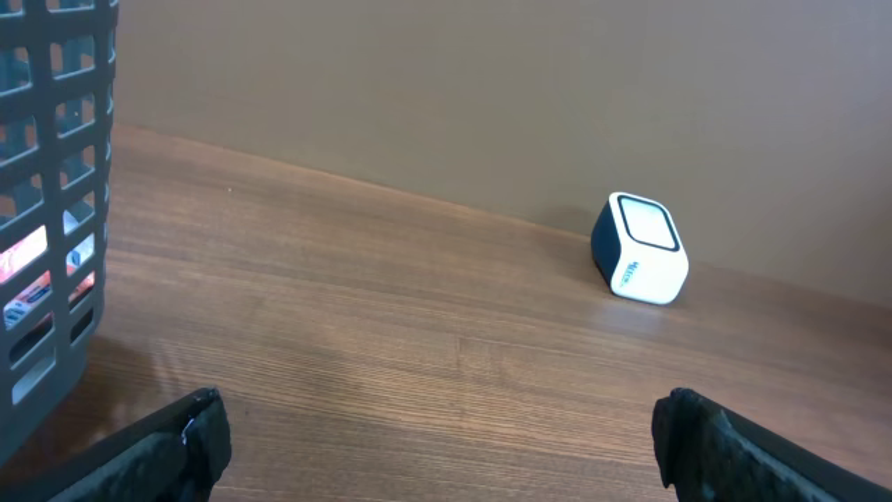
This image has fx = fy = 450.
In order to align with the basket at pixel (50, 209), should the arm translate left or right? left
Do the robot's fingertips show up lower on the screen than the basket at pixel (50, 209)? yep
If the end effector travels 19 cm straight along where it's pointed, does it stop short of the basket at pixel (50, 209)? nope
